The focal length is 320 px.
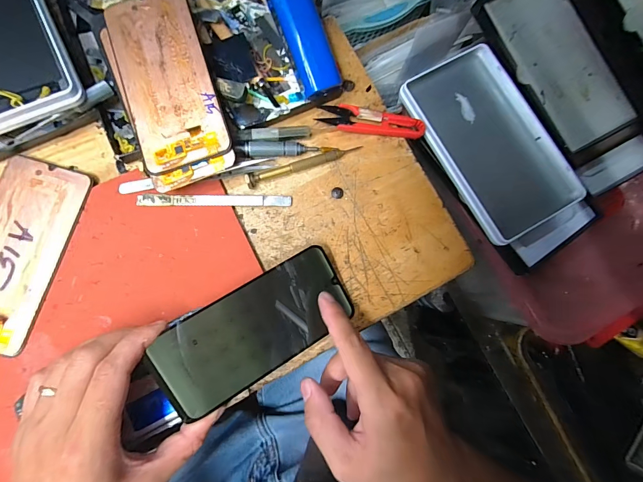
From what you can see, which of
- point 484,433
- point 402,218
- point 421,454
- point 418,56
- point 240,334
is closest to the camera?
point 421,454

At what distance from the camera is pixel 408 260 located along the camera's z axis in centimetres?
28.6

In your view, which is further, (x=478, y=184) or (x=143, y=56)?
(x=478, y=184)

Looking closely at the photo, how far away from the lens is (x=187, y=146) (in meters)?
0.257

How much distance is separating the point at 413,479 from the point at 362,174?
23.4 centimetres

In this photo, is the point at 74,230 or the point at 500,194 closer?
the point at 74,230

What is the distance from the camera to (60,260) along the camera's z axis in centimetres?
26.3

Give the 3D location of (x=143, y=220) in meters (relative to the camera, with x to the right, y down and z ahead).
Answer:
(-0.149, -0.017, 0.272)

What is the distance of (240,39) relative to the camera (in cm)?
29.4

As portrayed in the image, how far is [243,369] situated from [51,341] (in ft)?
0.499

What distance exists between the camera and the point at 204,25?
0.958 feet

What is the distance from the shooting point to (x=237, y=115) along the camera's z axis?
0.961 feet

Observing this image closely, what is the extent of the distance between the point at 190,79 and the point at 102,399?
0.775ft

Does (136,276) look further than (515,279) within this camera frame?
No

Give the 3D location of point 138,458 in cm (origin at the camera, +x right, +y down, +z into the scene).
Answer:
(-12.1, 14.5, 21.5)

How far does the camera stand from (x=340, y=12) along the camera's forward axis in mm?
420

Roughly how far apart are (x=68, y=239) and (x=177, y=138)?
12.3cm

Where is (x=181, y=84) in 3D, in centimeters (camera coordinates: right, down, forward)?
(-11.3, -12.6, 26.1)

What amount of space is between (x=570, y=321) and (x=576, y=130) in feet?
0.605

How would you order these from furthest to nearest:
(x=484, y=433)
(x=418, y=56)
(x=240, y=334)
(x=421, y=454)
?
(x=484, y=433), (x=418, y=56), (x=240, y=334), (x=421, y=454)

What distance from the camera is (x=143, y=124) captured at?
0.260 m

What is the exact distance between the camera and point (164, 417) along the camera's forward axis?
0.243 meters

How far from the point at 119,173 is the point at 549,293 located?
16.33 inches
